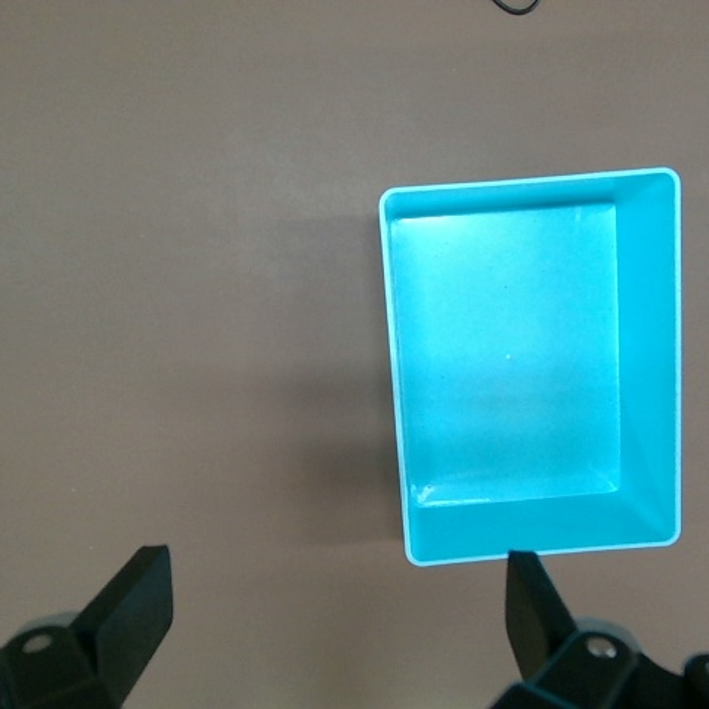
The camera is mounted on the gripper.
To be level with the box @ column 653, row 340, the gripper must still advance 34cm.
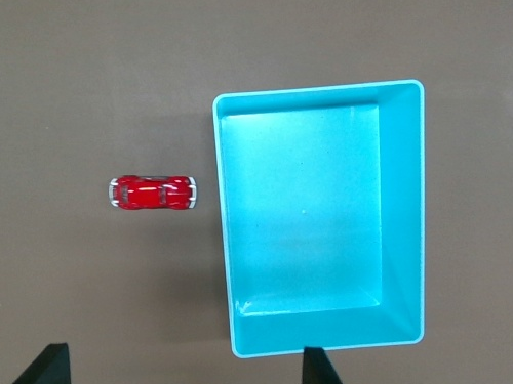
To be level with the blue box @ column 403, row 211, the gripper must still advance 34cm.
